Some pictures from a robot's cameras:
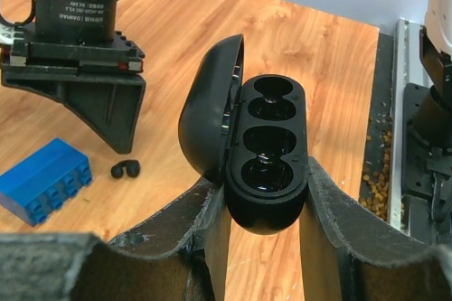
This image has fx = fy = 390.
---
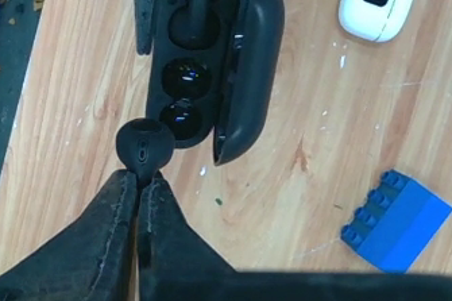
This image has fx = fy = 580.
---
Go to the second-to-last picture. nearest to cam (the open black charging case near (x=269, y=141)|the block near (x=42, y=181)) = open black charging case
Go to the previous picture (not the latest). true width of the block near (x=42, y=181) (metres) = 0.050
